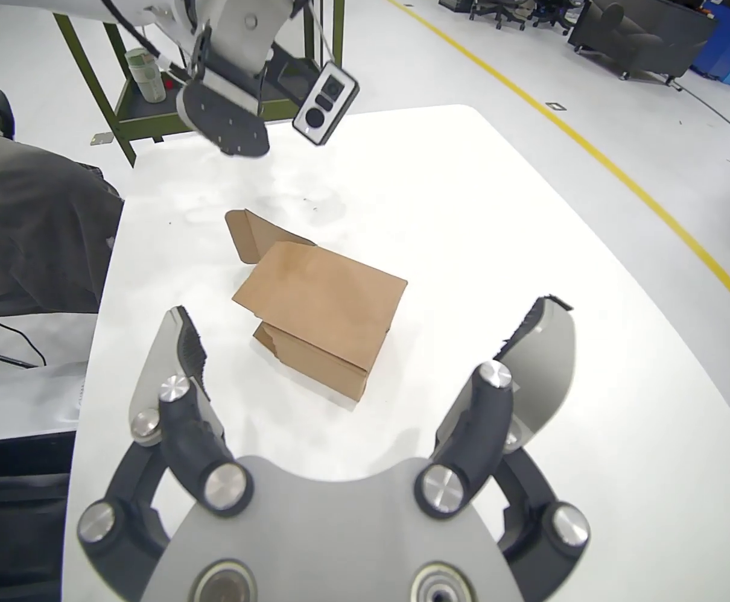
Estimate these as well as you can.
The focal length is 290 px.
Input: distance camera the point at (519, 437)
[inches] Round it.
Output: It's 3 inches away.
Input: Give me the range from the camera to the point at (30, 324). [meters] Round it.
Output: The point at (30, 324) sits about 0.85 meters away.
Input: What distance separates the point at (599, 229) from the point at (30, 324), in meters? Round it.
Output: I'd say 2.37 meters.
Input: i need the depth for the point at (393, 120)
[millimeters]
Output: It's roughly 494 millimeters from the lens.
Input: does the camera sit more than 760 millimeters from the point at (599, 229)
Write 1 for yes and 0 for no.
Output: 1
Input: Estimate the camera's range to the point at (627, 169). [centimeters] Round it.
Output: I'd say 168 centimeters.
